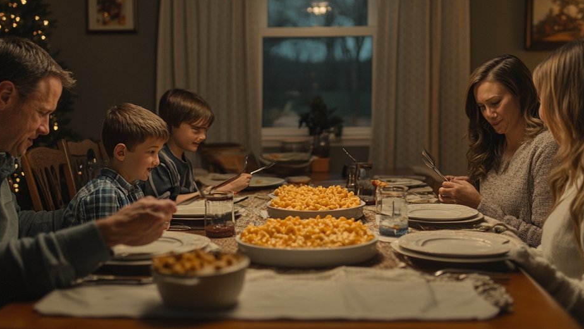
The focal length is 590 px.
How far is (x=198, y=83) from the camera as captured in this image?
4.65m

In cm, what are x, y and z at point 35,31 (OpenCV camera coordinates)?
(-177, -92, 411)

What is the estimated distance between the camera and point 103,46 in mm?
4803

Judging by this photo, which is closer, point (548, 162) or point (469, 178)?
point (548, 162)

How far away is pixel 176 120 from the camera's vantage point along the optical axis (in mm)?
2711

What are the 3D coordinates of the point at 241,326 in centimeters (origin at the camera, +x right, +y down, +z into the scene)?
(-7, 24, 87)

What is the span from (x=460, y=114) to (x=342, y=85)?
3.26 feet

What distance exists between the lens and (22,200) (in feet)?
12.7

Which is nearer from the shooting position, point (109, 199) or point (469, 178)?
point (109, 199)

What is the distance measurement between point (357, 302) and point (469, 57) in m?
3.88

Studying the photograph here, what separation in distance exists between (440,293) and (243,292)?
338 millimetres

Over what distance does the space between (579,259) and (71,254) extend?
1.04 m

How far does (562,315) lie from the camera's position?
2.93 feet

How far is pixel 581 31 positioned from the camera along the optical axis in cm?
441

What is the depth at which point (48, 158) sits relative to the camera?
101 inches

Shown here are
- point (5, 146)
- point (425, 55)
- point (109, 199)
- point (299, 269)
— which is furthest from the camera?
point (425, 55)

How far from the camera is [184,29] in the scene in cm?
465

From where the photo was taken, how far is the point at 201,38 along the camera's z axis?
15.2ft

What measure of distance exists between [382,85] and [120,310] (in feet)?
12.6

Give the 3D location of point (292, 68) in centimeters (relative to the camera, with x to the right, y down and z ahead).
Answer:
(1, -79, 488)

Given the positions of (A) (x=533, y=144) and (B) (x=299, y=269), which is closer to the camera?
(B) (x=299, y=269)

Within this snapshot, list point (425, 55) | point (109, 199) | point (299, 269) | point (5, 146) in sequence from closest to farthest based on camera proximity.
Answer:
point (299, 269) → point (5, 146) → point (109, 199) → point (425, 55)

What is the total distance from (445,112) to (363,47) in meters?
0.86
